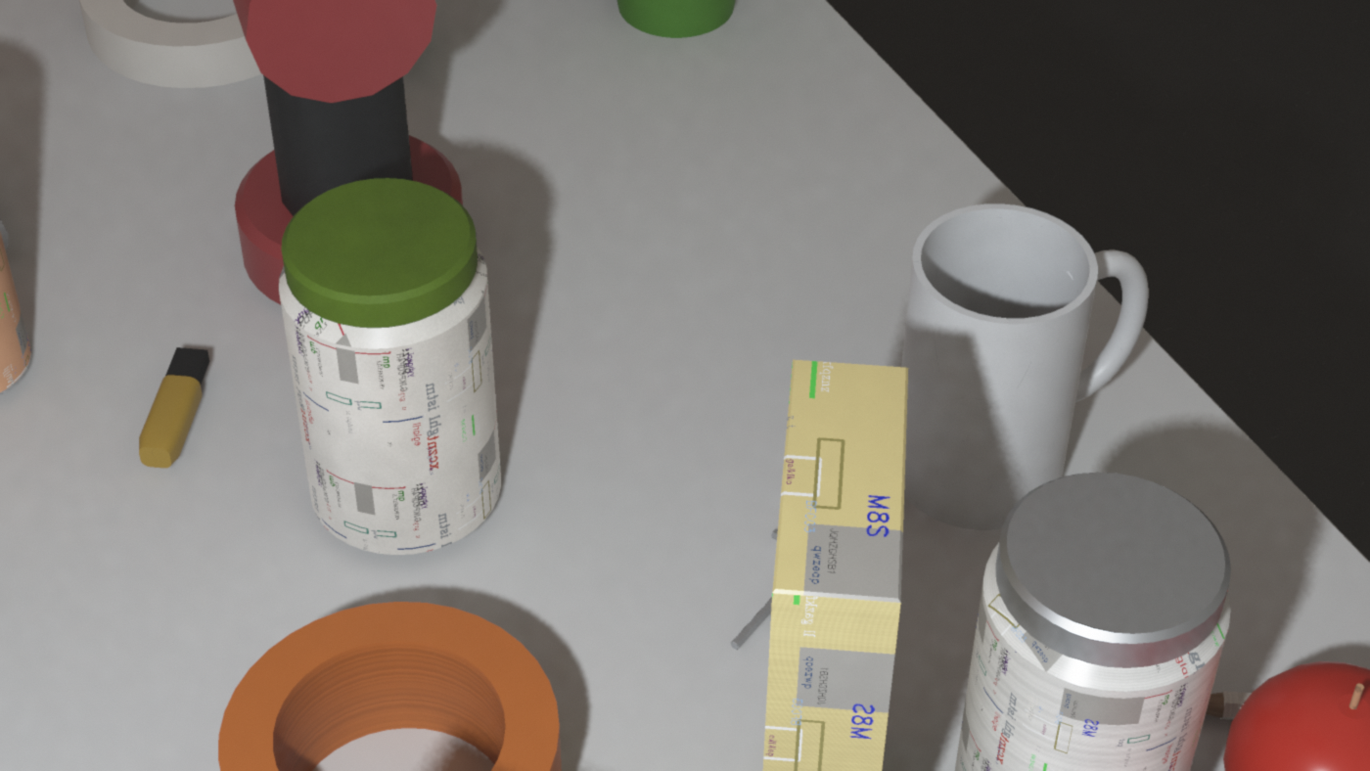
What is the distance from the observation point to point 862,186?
102.8cm

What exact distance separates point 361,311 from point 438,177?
209mm

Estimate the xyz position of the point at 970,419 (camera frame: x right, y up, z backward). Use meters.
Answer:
(0.105, -0.012, -0.837)

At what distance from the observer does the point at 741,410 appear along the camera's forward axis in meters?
0.922

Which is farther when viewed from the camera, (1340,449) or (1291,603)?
(1340,449)

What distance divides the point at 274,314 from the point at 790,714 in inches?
15.48

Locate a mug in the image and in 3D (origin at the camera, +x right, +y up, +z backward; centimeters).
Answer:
[1002, 369], at (11.4, 0.6, -81.7)

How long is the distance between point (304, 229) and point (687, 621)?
0.201 m

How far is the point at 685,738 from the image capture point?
2.633ft

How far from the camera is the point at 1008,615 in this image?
0.675 metres

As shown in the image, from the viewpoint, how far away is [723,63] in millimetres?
1096

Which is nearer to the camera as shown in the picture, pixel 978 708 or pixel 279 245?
pixel 978 708

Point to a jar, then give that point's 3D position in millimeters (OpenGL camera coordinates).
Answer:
(391,364), at (-102, 7, -788)

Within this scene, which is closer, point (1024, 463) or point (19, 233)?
point (1024, 463)

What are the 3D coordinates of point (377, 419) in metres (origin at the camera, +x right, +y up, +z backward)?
(-0.109, -0.012, -0.806)

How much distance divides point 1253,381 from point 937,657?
1558mm

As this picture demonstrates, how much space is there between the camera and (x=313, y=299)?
780mm

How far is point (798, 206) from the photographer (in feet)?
3.337

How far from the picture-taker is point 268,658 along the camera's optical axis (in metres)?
0.765
